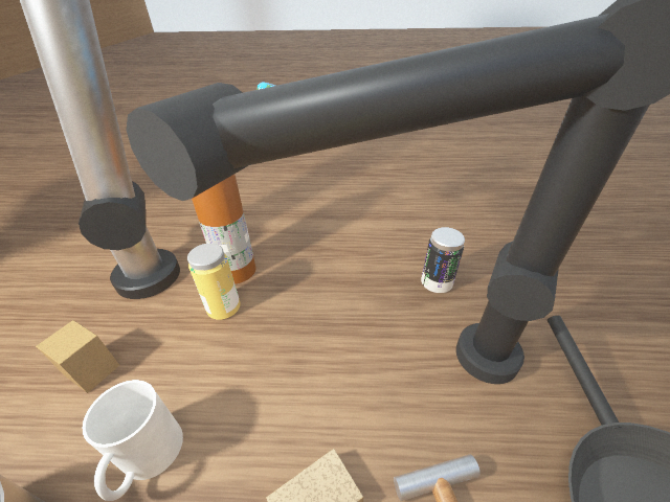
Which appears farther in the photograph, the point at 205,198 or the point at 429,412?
the point at 205,198

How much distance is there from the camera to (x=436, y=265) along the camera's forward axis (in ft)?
2.19

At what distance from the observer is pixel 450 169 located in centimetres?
115.2

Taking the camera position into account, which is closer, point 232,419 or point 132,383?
point 132,383

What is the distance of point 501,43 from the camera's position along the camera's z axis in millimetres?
273

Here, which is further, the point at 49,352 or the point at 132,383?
the point at 49,352

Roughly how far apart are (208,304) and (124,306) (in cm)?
20.9

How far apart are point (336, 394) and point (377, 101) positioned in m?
0.45

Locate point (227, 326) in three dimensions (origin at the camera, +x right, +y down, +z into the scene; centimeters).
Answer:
(-20.8, 14.7, 65.7)

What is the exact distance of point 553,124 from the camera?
1.46 m

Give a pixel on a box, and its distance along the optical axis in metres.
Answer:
[79, 356], 0.524 metres

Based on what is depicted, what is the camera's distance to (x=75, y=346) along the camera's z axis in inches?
20.64

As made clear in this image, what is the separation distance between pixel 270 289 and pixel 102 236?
0.33m

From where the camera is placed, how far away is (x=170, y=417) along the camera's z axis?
0.47 m

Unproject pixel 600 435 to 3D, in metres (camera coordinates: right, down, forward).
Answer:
(0.361, 0.251, 0.461)

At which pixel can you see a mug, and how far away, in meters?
[138, 448], 0.414 meters

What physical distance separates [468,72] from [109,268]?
84.4 centimetres

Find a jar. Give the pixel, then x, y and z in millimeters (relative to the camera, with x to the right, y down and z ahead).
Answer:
(214, 280), at (-214, 53, 600)

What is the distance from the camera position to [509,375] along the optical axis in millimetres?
540

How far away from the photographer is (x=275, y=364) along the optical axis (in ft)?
1.94
